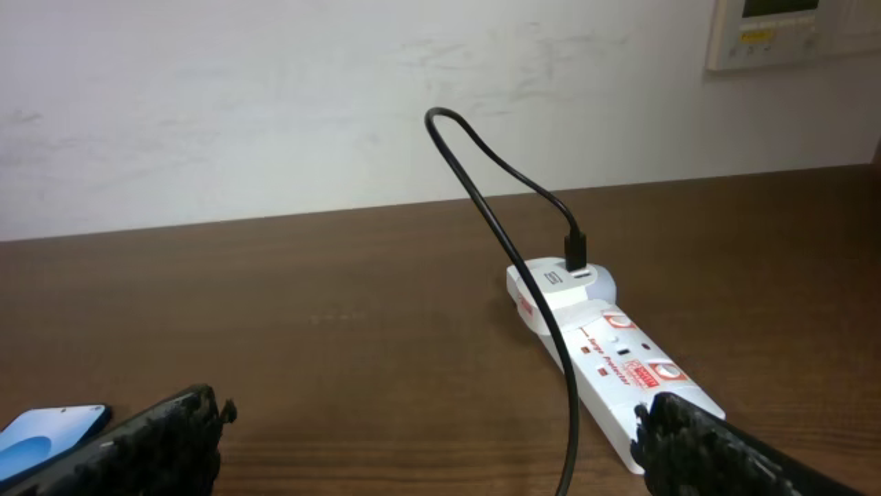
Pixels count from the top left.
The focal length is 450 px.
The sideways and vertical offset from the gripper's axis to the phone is 281 mm to the left and 181 mm down.
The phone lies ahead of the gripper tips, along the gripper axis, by 162 mm.
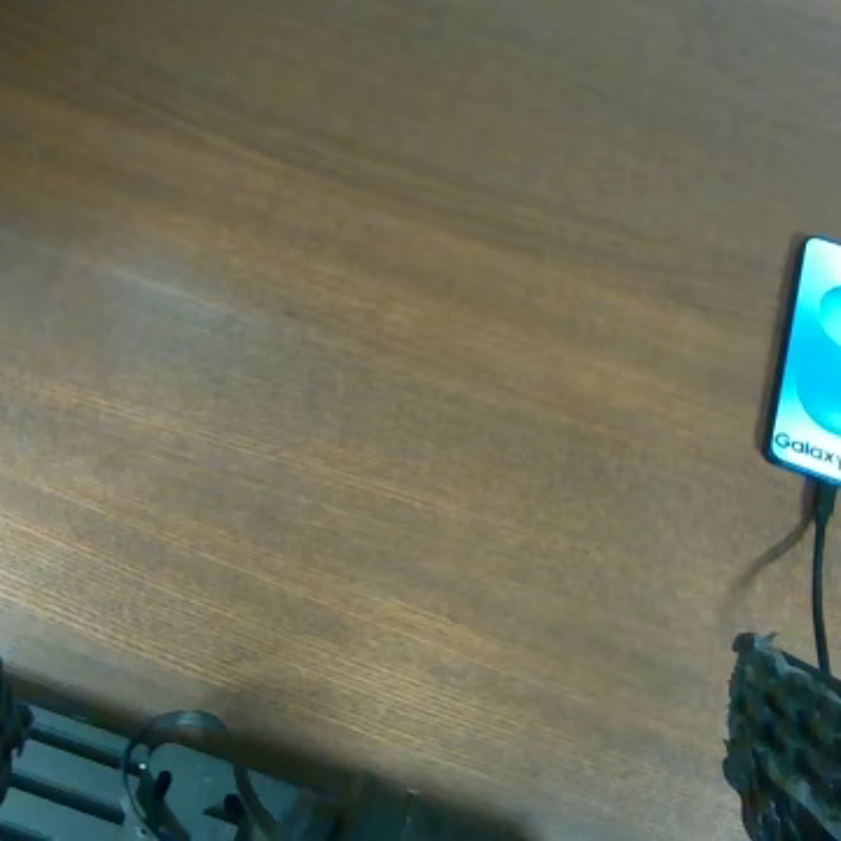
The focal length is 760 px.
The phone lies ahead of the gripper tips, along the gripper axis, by 326 mm.
